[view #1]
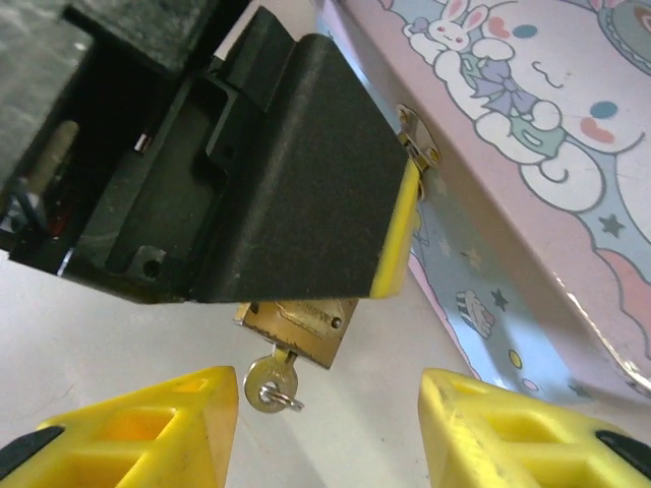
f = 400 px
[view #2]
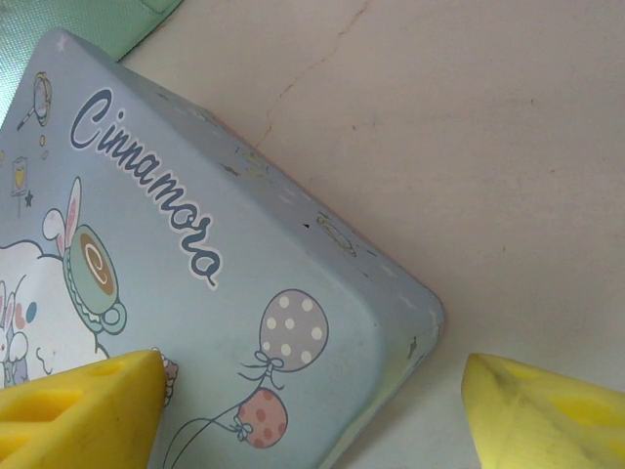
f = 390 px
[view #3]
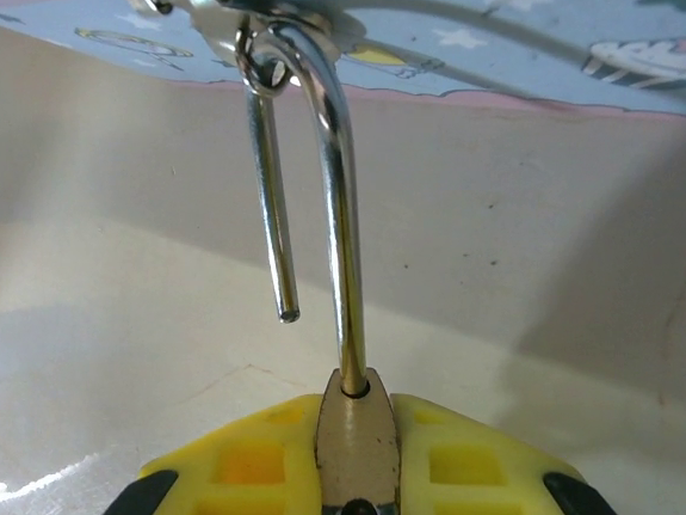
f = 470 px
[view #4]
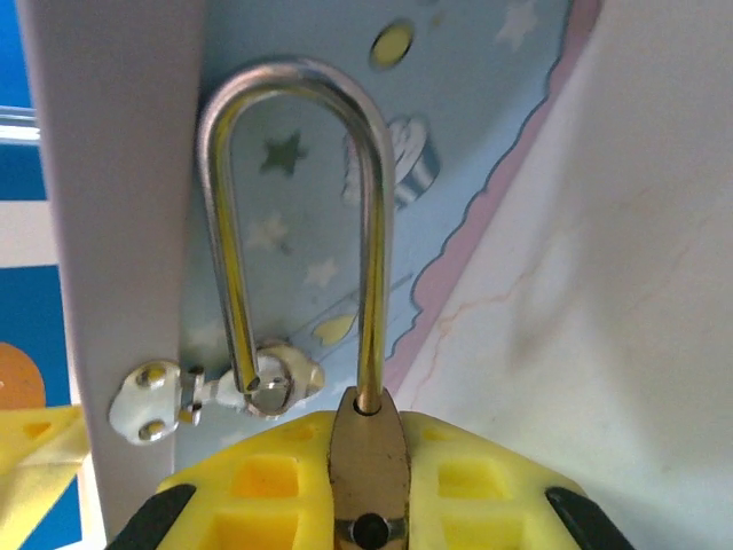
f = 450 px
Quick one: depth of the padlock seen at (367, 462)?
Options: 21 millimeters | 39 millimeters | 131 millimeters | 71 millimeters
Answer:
71 millimeters
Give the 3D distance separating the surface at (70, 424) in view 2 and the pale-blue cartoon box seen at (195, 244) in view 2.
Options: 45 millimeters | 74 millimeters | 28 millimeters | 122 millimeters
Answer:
45 millimeters
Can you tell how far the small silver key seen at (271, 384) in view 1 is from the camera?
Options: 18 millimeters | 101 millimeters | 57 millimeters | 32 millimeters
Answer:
101 millimeters
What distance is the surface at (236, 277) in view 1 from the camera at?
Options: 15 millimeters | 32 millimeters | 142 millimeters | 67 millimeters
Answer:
67 millimeters
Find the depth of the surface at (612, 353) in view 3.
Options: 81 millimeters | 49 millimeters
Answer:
81 millimeters
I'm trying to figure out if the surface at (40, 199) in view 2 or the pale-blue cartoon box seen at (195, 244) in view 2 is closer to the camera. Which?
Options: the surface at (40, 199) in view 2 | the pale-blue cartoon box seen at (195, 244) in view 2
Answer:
the pale-blue cartoon box seen at (195, 244) in view 2
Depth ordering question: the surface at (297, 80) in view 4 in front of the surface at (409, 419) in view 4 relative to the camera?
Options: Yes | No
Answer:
Yes
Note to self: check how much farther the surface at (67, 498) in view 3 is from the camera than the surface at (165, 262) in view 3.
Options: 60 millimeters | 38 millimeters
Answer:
38 millimeters
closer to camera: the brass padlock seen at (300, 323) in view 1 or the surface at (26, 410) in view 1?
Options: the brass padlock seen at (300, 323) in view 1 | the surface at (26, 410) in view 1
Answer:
the brass padlock seen at (300, 323) in view 1
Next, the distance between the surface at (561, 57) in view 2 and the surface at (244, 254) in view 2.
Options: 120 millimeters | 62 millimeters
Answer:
120 millimeters
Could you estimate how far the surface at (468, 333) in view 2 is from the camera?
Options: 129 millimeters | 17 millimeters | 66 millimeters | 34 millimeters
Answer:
129 millimeters
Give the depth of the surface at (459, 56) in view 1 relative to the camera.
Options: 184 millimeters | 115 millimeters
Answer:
115 millimeters
